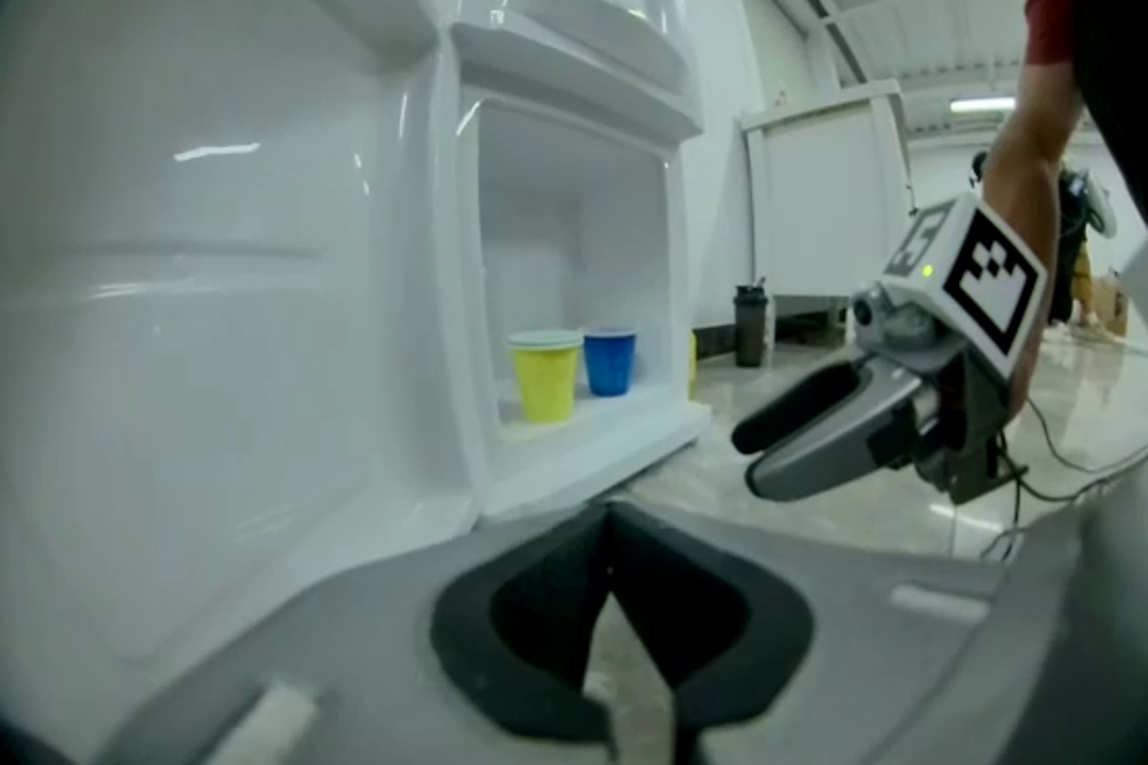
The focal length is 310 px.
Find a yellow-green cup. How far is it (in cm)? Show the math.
Location: (546, 378)
Edge pixels: (517, 377), (577, 377)
Size in the image = 577 − 517 = 60 px
Real size ≈ 5.7 cm
Distance = focal length × real size / size in the image = 310 × 5.7 / 60 = 29.4 cm
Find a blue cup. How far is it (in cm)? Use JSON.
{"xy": [610, 361], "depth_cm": 34.4}
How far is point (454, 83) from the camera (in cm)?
16.3
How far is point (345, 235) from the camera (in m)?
0.134
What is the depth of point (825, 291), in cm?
84.1
